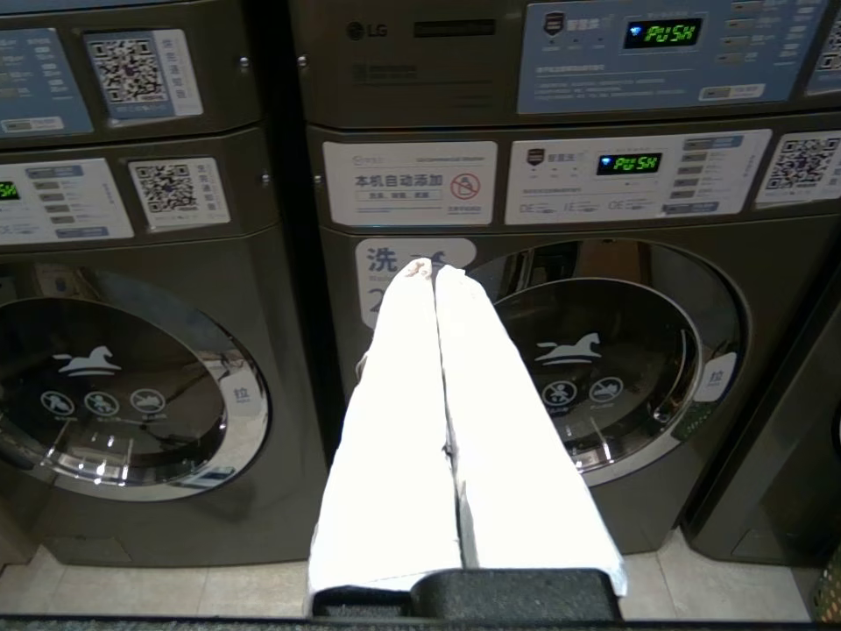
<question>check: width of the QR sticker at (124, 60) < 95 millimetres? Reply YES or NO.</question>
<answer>YES.</answer>
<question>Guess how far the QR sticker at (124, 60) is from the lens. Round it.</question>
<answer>57 centimetres.</answer>
